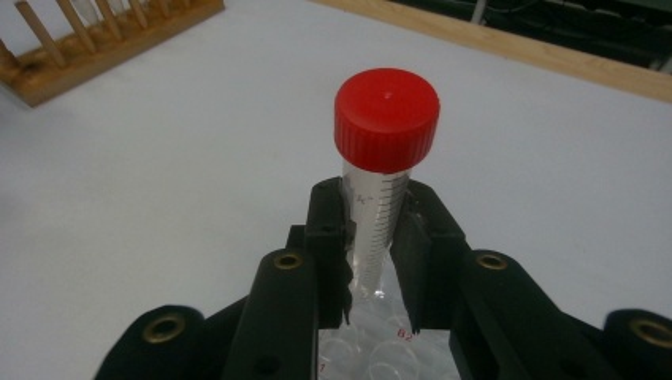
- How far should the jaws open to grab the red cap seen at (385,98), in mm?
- About 16 mm.
